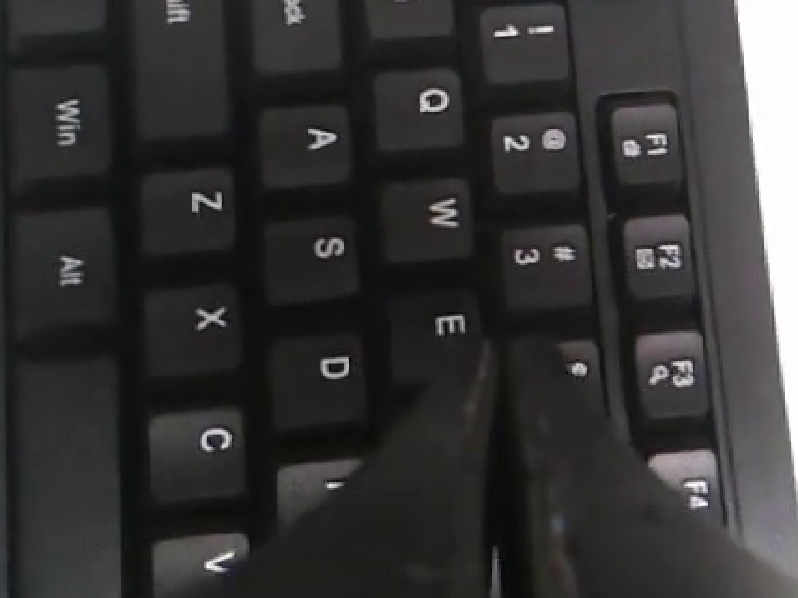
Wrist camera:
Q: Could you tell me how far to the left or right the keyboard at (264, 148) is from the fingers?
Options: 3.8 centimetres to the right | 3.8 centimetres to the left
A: 3.8 centimetres to the left
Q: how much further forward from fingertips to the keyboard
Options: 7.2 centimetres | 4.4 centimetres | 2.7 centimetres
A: 4.4 centimetres
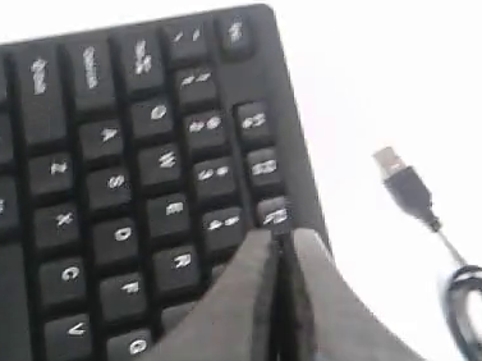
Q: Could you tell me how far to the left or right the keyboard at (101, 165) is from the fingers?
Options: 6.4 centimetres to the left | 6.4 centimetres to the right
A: 6.4 centimetres to the left
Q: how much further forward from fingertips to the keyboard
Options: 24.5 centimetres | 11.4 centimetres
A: 11.4 centimetres
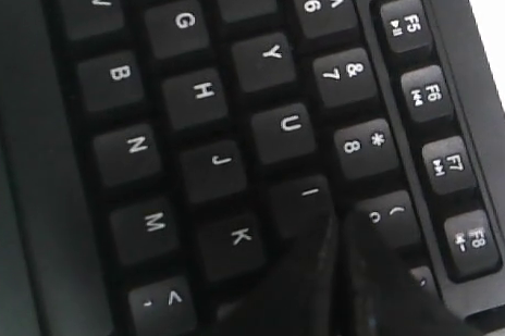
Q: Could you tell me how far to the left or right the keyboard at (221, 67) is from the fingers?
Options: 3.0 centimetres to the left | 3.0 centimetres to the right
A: 3.0 centimetres to the left
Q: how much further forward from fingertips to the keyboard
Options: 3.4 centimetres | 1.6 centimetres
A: 3.4 centimetres
